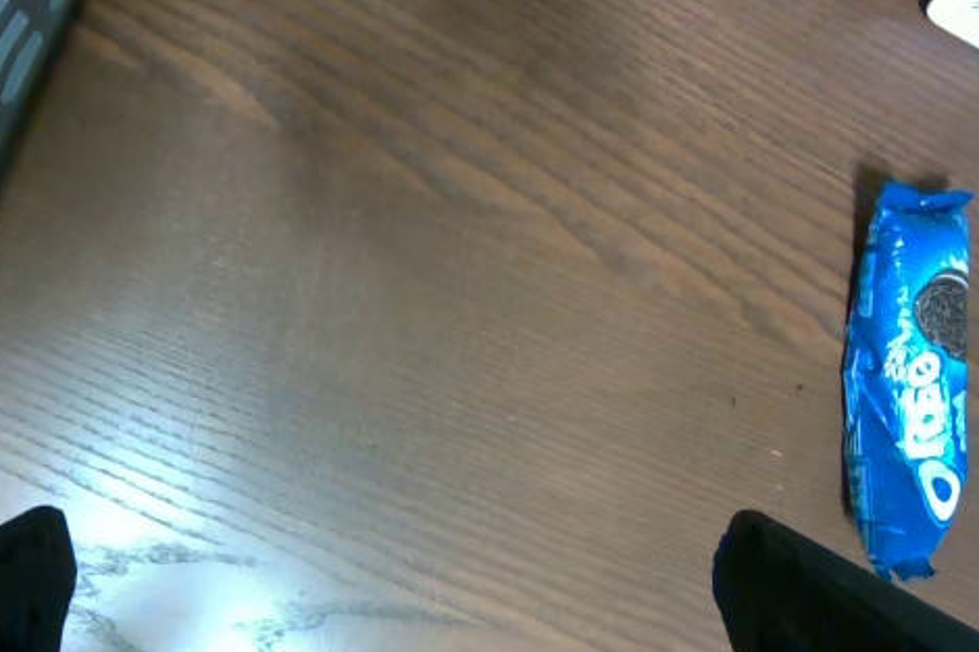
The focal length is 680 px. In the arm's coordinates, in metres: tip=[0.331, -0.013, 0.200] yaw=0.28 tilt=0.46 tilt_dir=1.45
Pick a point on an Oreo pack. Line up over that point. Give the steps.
Oreo pack: at (907, 355)
Spot straight below the gripper: (297, 369)
Error right in the image ≈ 0.300 m
Error up in the image ≈ 0.004 m
Image right, in the arm's axes = (cos(yaw), sin(yaw)) = (cos(0.28), sin(0.28)) = (0.961, 0.276)
Image up, in the arm's axes = (-sin(yaw), cos(yaw)) = (-0.276, 0.961)
Move = error right × image right + error up × image up = 0.300 × (0.961, 0.276) + 0.004 × (-0.276, 0.961) = (0.287, 0.087) m
New position = tip + move = (0.331, -0.013) + (0.287, 0.087) = (0.618, 0.074) m
Length of the move = √(0.287² + 0.087²) = 0.300 m
Lined up before moving (within 0.02 m)? 0.300 ≥ 0.02, so no
